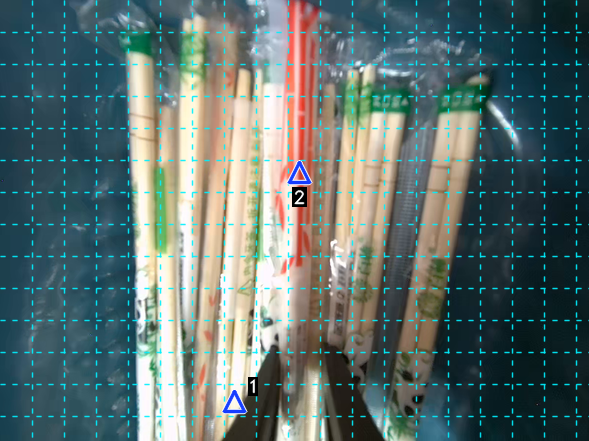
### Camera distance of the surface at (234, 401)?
I'd say 10.8 centimeters.

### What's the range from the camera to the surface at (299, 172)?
It's about 7.2 centimeters away.

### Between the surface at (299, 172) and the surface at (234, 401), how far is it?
I get 9.7 centimeters.

